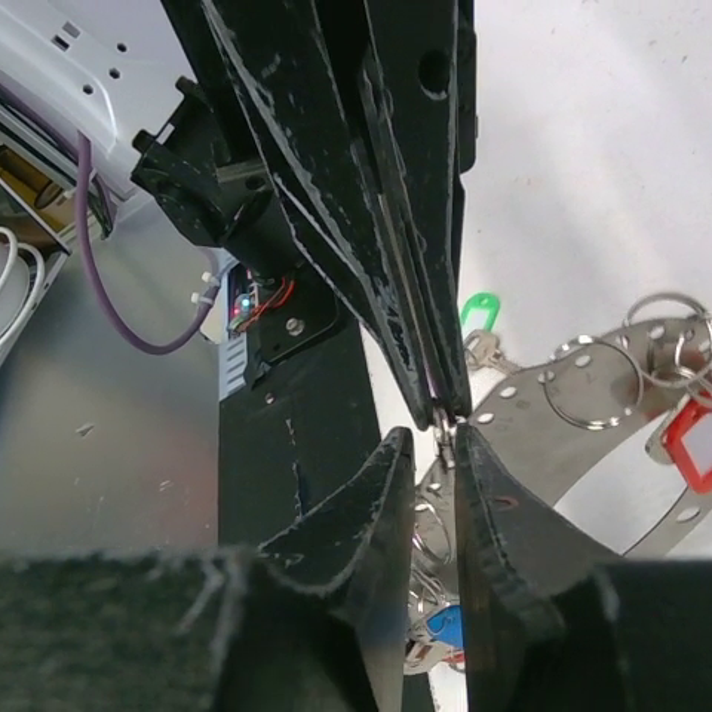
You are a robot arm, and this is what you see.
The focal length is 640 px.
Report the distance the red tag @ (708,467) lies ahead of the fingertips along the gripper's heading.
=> Around 1.7cm
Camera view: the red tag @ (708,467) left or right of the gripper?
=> Right
